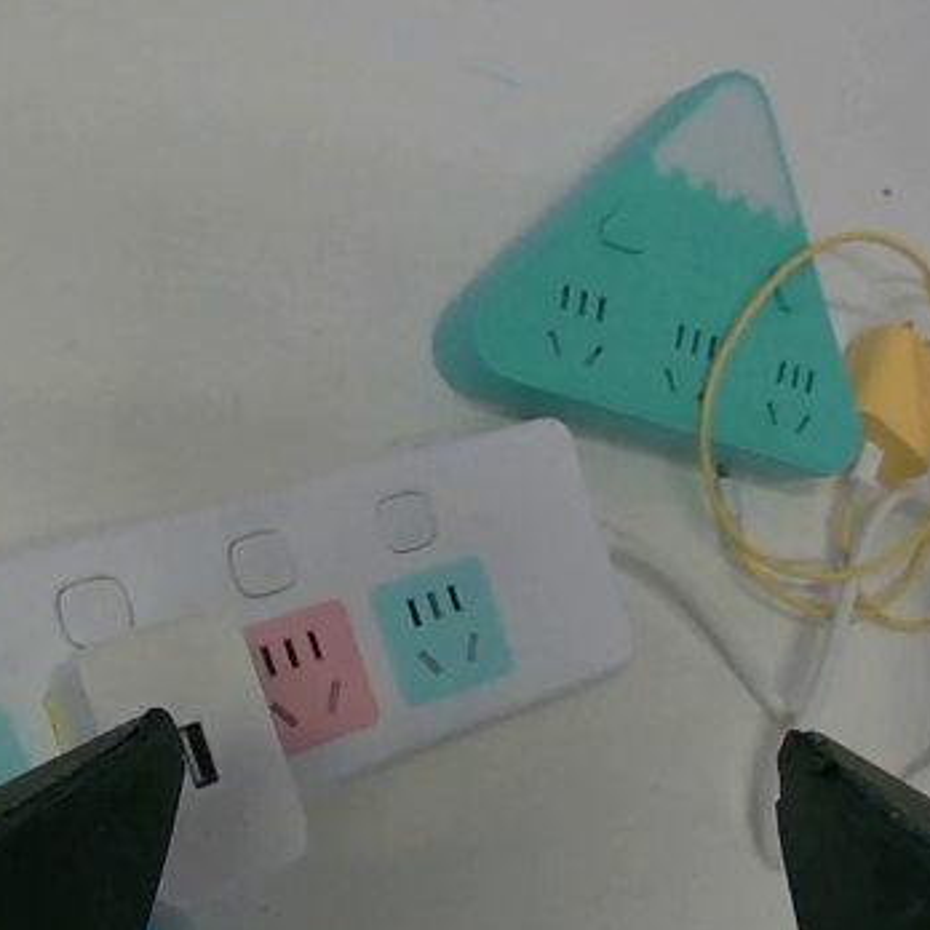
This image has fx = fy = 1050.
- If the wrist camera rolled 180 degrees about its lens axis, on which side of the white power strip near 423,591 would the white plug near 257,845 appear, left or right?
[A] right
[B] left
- [A] right
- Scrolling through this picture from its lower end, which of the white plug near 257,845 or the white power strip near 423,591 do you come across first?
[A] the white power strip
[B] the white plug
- [B] the white plug
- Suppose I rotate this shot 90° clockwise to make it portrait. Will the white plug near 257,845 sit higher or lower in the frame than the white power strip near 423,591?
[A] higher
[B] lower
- [A] higher
